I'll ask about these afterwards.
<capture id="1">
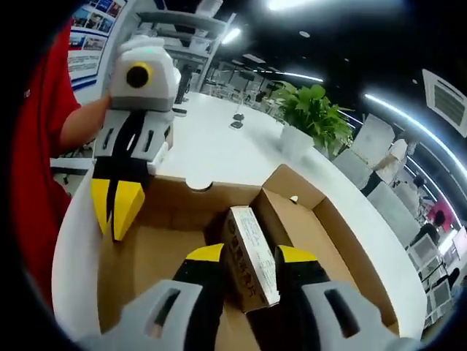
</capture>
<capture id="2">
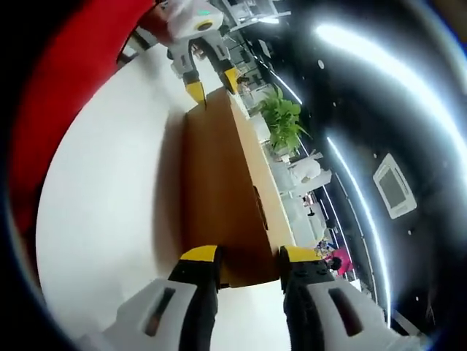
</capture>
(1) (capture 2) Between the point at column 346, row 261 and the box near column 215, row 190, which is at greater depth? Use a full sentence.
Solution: Checking the point at column 346, row 261 against the box near column 215, row 190, the farther from the camera turns out to be the point at column 346, row 261.
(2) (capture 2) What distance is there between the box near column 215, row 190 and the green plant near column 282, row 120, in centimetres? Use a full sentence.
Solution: The 3D distance between the box near column 215, row 190 and the green plant near column 282, row 120 comes to 69.1 cm.
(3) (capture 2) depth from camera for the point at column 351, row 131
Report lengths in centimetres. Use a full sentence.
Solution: Seen from the camera, the point at column 351, row 131 lies at a depth of 249.7 cm.
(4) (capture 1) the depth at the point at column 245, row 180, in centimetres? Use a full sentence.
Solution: Looking through the camera, the point at column 245, row 180 is about 36.2 cm away.
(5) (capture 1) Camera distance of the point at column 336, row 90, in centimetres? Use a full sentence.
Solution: The camera is separated from the point at column 336, row 90 by 361.5 cm.
